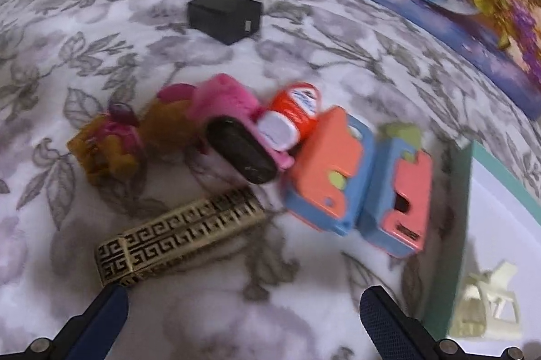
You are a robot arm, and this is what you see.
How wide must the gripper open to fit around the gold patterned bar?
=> 2.2 cm
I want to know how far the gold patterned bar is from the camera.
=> 11.7 cm
